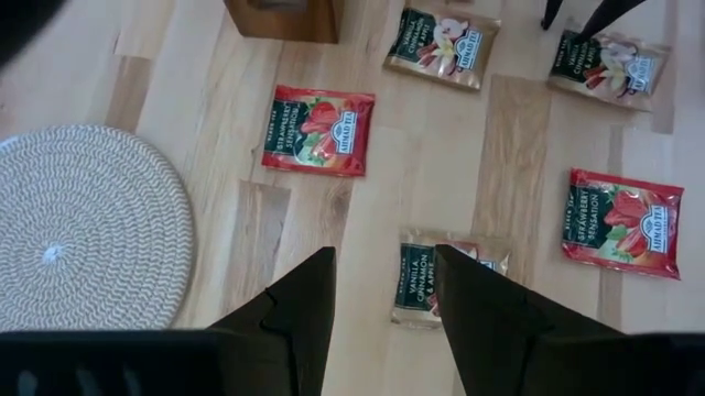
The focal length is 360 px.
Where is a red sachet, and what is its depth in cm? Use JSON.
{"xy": [320, 119], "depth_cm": 26.5}
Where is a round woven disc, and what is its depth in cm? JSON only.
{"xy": [96, 229], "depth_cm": 25.4}
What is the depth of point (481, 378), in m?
0.075
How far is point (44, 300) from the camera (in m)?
0.246
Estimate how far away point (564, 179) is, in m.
0.253
